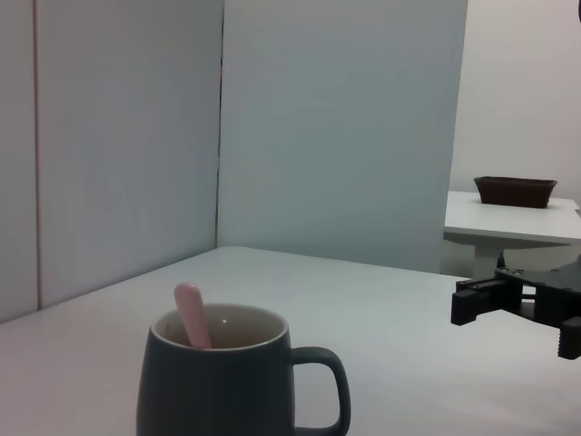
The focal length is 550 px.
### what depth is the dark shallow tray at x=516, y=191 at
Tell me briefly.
193.8 centimetres or so.

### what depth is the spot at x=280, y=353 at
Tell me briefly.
30.2 centimetres or so.

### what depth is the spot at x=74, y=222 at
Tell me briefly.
62.4 centimetres or so.

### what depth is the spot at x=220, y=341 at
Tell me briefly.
35.0 centimetres or so.

